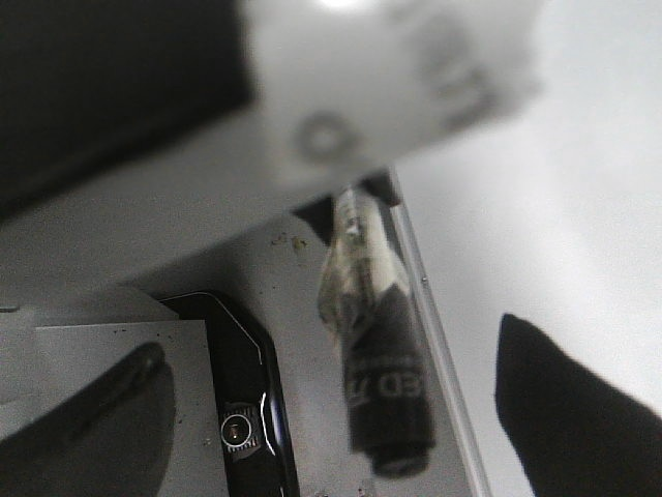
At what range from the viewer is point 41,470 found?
6.8cm

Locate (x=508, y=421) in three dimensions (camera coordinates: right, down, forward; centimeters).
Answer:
(4.0, 4.1, 11.2)

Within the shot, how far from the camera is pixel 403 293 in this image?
14.3cm

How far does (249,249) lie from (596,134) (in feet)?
2.91

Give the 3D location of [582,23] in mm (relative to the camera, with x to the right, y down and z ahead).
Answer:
(145, -121, 291)

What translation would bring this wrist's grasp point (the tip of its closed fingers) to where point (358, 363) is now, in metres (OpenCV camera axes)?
(0.005, 0.000, 0.011)

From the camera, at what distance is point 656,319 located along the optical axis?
0.845ft

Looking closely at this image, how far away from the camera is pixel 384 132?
0.617ft

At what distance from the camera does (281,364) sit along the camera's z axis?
3.354 ft

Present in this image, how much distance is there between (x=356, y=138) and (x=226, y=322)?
80.7cm

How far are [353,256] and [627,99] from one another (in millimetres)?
208

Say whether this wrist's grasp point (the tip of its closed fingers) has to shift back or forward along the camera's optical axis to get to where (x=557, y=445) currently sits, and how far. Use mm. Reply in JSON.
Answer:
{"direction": "back", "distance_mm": 25}

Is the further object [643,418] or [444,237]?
[444,237]

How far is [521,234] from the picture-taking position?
0.32 m

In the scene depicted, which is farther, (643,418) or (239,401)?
(239,401)

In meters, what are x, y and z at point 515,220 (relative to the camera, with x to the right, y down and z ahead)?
(0.120, -0.010, 0.326)

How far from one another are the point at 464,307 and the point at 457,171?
3.80 inches

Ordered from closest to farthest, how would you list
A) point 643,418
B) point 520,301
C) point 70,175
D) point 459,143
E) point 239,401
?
1. point 643,418
2. point 70,175
3. point 520,301
4. point 459,143
5. point 239,401

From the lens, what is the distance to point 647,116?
0.26 meters

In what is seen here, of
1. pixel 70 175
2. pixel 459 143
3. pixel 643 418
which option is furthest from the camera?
pixel 459 143

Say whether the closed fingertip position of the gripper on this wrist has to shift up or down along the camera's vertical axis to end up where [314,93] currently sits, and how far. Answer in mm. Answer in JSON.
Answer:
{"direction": "up", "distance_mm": 80}

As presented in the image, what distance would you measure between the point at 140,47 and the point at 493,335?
0.28 m

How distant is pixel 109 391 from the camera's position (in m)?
0.09

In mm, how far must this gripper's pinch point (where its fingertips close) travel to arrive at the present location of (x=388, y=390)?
13

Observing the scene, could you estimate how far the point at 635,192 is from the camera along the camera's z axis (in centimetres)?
26.8

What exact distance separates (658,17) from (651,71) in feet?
0.09

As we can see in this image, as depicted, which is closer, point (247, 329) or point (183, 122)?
point (183, 122)
